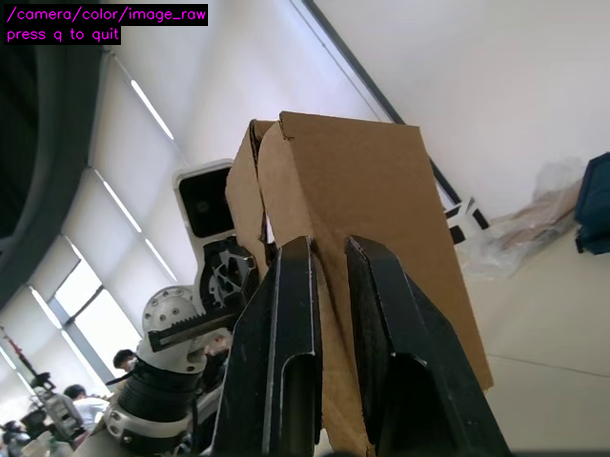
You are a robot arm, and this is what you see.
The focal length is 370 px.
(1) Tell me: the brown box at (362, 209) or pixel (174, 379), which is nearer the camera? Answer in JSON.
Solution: {"answer": "brown box at (362, 209)"}
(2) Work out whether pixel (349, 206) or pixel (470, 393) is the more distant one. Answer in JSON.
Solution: {"answer": "pixel (349, 206)"}
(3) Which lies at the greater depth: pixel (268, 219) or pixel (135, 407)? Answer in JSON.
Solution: {"answer": "pixel (135, 407)"}
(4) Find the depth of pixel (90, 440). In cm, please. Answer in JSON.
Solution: {"answer_cm": 28.8}
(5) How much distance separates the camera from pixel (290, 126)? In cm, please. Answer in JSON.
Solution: {"answer_cm": 11.1}
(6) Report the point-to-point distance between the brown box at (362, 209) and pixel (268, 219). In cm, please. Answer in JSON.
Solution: {"answer_cm": 3.6}
